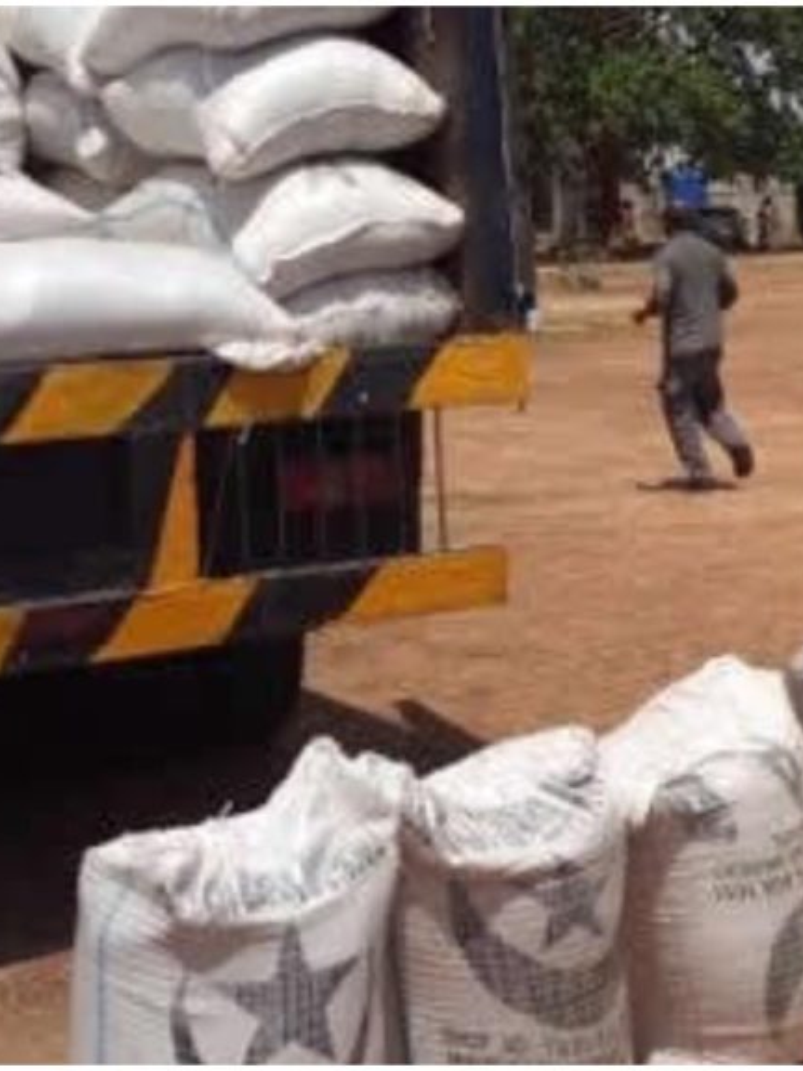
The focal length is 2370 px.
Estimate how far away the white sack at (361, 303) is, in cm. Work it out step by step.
Edge pixels: (290, 315), (458, 295)
Actual size ≈ 31.4 cm
Size in the image = √((458 - 290)² + (315 - 295)²) = 169 px
Distance = focal length × actual size / size in the image = 2370 × 31.4 / 169 = 440.3 cm
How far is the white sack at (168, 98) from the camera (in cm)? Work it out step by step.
Edge pixels: (98, 103), (238, 60)
Actual size ≈ 28.0 cm
Size in the image = √((238 - 98)² + (103 - 60)²) = 146 px
Distance = focal length × actual size / size in the image = 2370 × 28.0 / 146 = 454.5 cm
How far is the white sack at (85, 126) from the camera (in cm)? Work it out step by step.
Edge pixels: (23, 88), (149, 173)
Actual size ≈ 30.4 cm
Size in the image = √((149 - 23)² + (173 - 88)²) = 152 px
Distance = focal length × actual size / size in the image = 2370 × 30.4 / 152 = 474.0 cm
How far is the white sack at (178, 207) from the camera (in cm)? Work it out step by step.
Edge pixels: (102, 206), (239, 222)
Actual size ≈ 26.7 cm
Size in the image = √((239 - 102)² + (222 - 206)²) = 138 px
Distance = focal length × actual size / size in the image = 2370 × 26.7 / 138 = 458.5 cm
